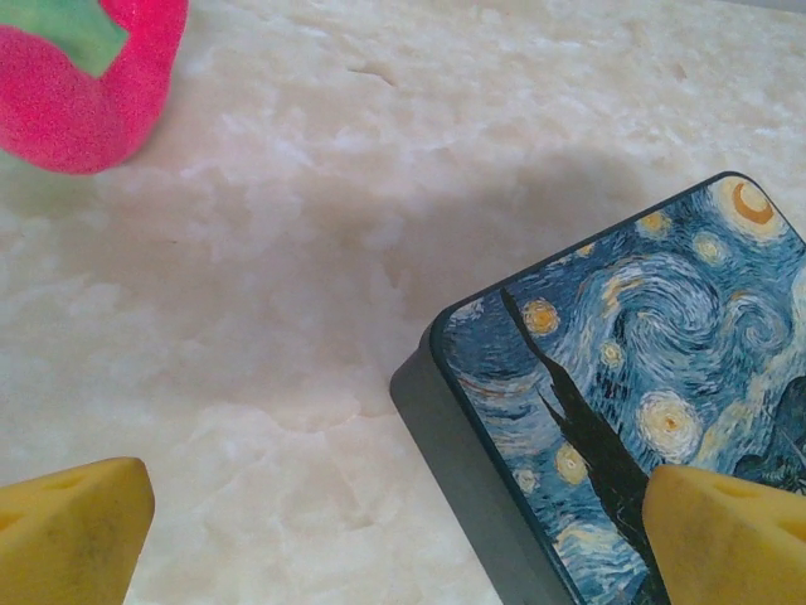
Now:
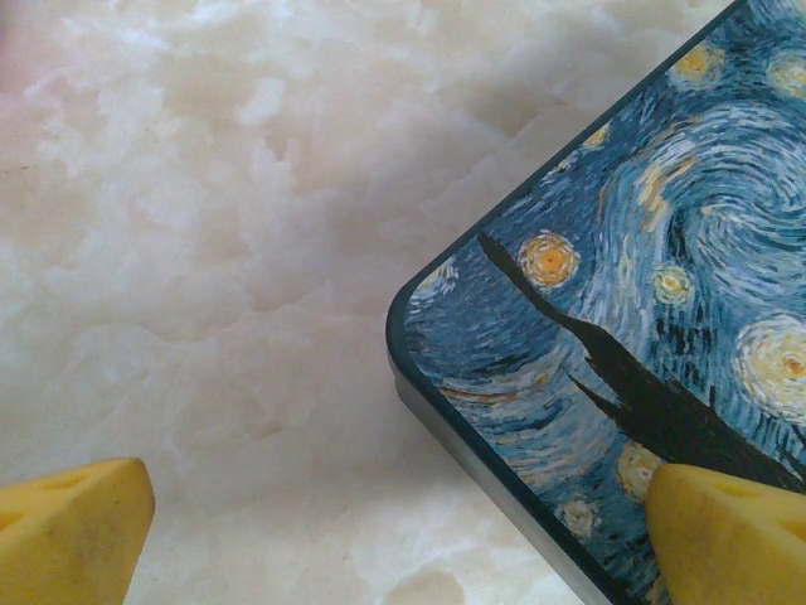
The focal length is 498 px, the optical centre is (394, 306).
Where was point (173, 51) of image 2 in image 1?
[314, 167]
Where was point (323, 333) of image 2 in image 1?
[415, 445]
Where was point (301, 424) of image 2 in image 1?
[390, 522]
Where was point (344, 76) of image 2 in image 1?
[452, 225]
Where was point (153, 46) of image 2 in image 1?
[298, 158]
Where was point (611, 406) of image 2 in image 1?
moved
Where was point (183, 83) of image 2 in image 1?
[320, 199]
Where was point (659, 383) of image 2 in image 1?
moved
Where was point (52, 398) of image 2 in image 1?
[176, 463]
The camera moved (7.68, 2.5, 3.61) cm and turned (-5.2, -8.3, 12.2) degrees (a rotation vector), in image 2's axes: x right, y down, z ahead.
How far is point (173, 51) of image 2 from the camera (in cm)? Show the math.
Match in image 1: (314, 167)
Lens distortion: small
With the camera's turn undone = (314, 167) rotated by (5.2, 8.3, -12.2) degrees = (353, 133)
Parallax in x = 353 - 173 = 180 px
Pixels from centre = 353 - 394 = -41 px
Depth = (focal length * move right - pixels from centre * move ahead) / parallax = (498 * 7.68 - (-41) * 3.61) / 180 = (3824.64 - (-148.01)) / 180 = 3972.65 / 180 = 22.1 cm
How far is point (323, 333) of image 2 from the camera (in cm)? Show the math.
Match in image 1: (415, 445)
Lens distortion: small
With the camera's turn undone = (415, 445) rotated by (5.2, 8.3, -12.2) degrees = (511, 385)
Parallax in x = 511 - 323 = 188 px
Pixels from centre = 511 - 394 = 117 px
Depth = (focal length * move right - pixels from centre * move ahead) / parallax = (498 * 7.68 - 117 * 3.61) / 188 = (3824.64 - 422.37) / 188 = 3402.27 / 188 = 18.1 cm
